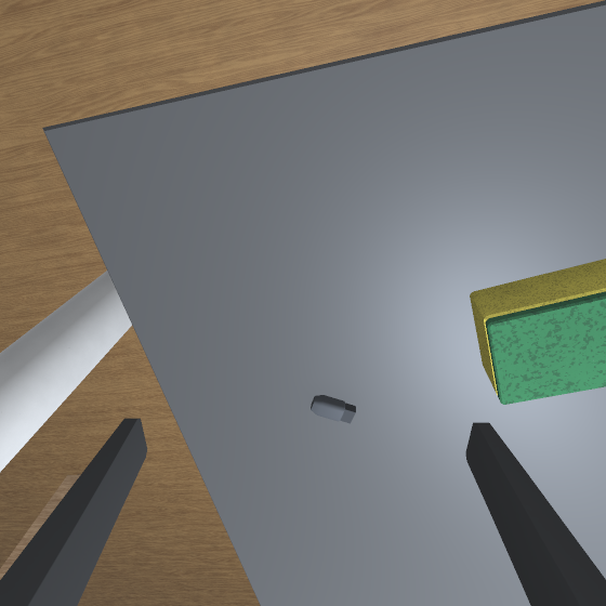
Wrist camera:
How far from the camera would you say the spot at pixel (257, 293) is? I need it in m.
0.265 meters
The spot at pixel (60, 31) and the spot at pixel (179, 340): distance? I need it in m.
1.091 meters
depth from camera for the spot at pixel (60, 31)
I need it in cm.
96.7 centimeters
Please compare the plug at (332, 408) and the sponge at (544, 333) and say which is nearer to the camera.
The sponge
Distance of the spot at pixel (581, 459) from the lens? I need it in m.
0.308 meters
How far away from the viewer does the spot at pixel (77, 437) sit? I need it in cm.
169.5 centimeters
